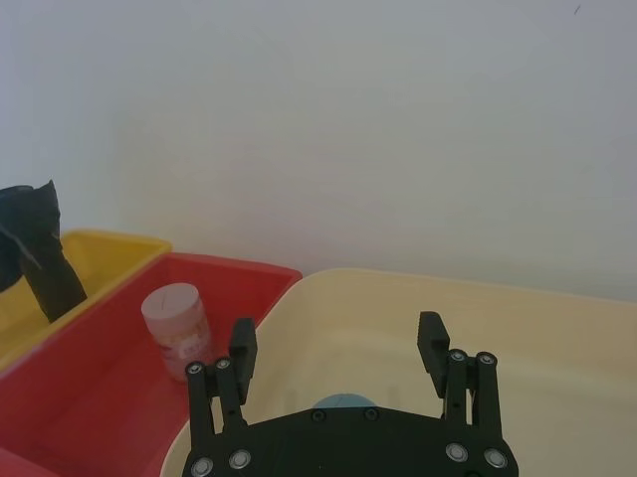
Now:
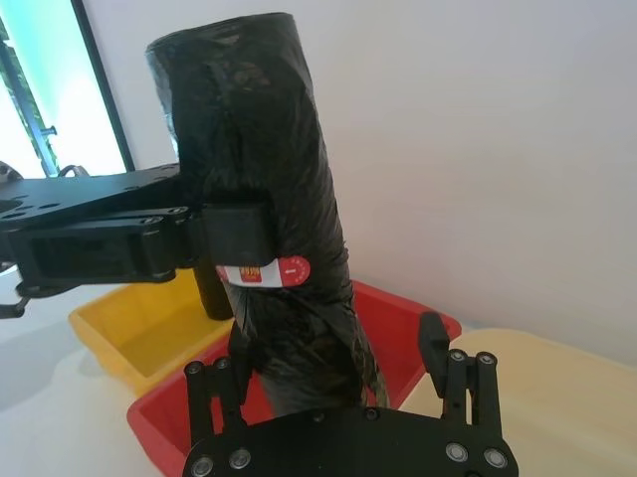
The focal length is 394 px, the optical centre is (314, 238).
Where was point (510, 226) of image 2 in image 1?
[330, 186]
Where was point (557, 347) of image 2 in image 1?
[371, 280]
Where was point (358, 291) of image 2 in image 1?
[203, 268]
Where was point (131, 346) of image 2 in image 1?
out of view
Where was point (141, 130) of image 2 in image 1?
out of view
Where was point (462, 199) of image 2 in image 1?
[288, 167]
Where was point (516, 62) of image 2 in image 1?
[308, 35]
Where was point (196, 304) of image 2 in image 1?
[30, 316]
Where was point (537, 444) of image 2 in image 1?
[367, 370]
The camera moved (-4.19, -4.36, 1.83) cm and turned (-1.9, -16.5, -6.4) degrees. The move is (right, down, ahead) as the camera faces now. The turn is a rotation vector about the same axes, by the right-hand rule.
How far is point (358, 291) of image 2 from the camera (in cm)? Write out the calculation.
Match in image 1: (203, 268)
Lens distortion: small
Corrected for the turn = (203, 268) rotated by (1.9, 16.5, 6.4) degrees = (317, 248)
Disparity in y = 248 - 291 = -43 px
Pixels from centre = 248 - 238 = 10 px
Depth = (focal length · move down - pixels from centre · move ahead) / disparity = (394 · (-4.36) - 10 · 1.83) / (-43) = (-1717.84 - 18.3) / (-43) = -1736.14 / (-43) = 40.4 cm
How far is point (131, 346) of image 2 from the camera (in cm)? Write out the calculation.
Match in image 1: out of view, so can't triangulate
Estimated depth ≈ 46.7 cm
